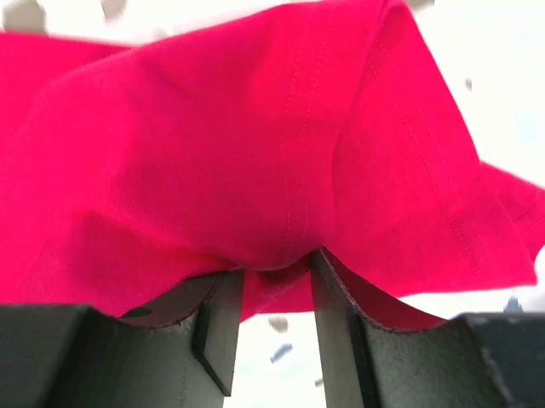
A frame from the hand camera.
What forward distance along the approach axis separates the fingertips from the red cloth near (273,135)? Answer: 2.2 centimetres ahead.
